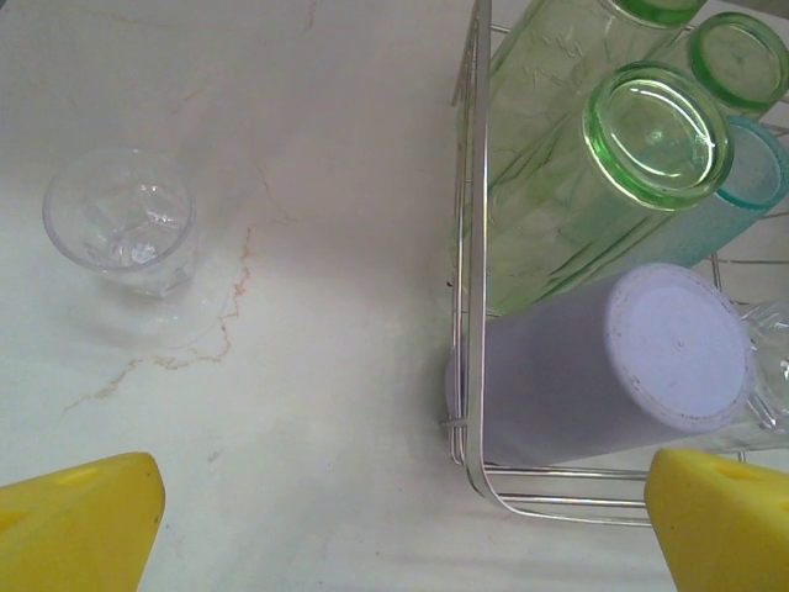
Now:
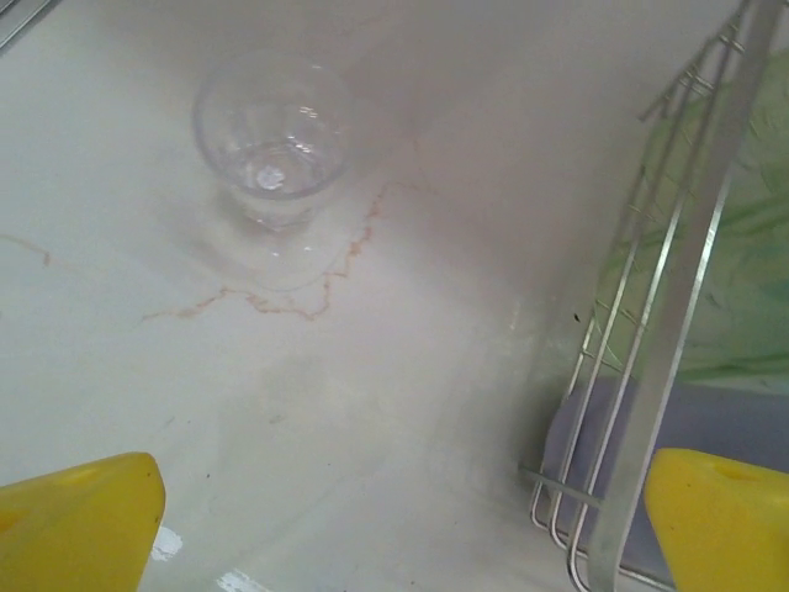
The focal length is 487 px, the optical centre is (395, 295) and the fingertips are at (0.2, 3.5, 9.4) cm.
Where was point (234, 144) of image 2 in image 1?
[100, 235]
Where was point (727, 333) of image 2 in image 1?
[537, 254]
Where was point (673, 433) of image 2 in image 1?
[505, 347]
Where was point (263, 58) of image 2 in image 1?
[90, 158]
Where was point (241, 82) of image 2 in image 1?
[80, 182]
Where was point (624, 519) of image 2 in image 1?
[479, 421]
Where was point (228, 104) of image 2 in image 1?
[76, 203]
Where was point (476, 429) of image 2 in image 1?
[393, 404]
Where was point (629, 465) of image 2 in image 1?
[475, 380]
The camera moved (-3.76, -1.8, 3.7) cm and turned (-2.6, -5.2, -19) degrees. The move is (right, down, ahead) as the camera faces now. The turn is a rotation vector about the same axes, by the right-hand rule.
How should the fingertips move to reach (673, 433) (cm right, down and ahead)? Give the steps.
In image 1: (505, 347)
Lens distortion: small
Corrected for the turn = (505, 347) rotated by (2.6, 5.2, 19) degrees = (531, 367)
Disparity in x = 531 - 673 = -142 px
Pixels from centre = 531 - 395 = 136 px
Depth = (focal length × move right - pixels from centre × move ahead) / disparity = (487 × (-3.76) - 136 × 3.7) / (-142) = (-1831.12 - 503.2) / (-142) = -2334.32 / (-142) = 16.4 cm
Right of the camera = (x - centre x) × depth / focal length = (673 - 395) × 16.4 / 487 = 9.4 cm
Down from the camera = (y - centre y) × depth / focal length = (433 - 295) × 16.4 / 487 = 4.6 cm
Offset = (right, down, depth) - fingertips = (9.4, 4.6, 16.4) - (0.2, 3.5, 9.4) = (9.2, 1.1, 7.0) cm
Is that point where the fingertips would close? no
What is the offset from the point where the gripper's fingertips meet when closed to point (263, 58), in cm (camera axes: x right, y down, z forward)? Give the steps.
In image 1: (90, 158)
Lens distortion: small
Corrected for the turn = (90, 158) rotated by (2.6, 5.2, 19) degrees = (205, 58)
Disparity in x = 205 - 263 = -58 px
Pixels from centre = 205 - 395 = -190 px
Depth = (focal length × move right - pixels from centre × move ahead) / disparity = (487 × (-3.76) - (-190) × 3.7) / (-58) = (-1831.12 - (-703)) / (-58) = -1128.12 / (-58) = 19.5 cm
Right of the camera = (x - centre x) × depth / focal length = (263 - 395) × 19.5 / 487 = -5.3 cm
Down from the camera = (y - centre y) × depth / focal length = (58 - 295) × 19.5 / 487 = -9.5 cm
Offset = (right, down, depth) - fingertips = (-5.3, -9.5, 19.5) - (0.2, 3.5, 9.4) = (-5.5, -13.0, 10.1) cm
Is that point where the fingertips would close? no
